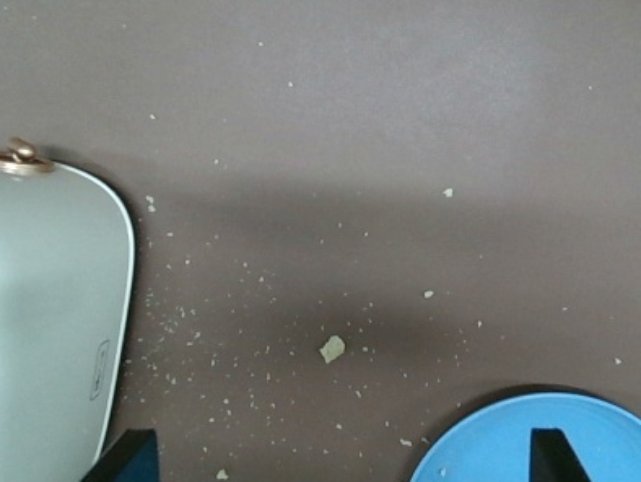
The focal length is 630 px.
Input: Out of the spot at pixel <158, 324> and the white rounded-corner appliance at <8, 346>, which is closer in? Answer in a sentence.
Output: Comparing the spot at pixel <158, 324> with the white rounded-corner appliance at <8, 346>, the nearer to the camera is the white rounded-corner appliance at <8, 346>.
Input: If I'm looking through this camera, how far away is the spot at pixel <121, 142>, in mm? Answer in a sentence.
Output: From the lens, the spot at pixel <121, 142> is about 427 mm away.
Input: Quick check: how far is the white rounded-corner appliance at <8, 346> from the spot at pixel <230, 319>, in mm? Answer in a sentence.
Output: The distance from the white rounded-corner appliance at <8, 346> to the spot at pixel <230, 319> is 158 mm.
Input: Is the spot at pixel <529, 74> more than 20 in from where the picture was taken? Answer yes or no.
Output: no
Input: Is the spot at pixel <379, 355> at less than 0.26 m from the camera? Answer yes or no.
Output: no
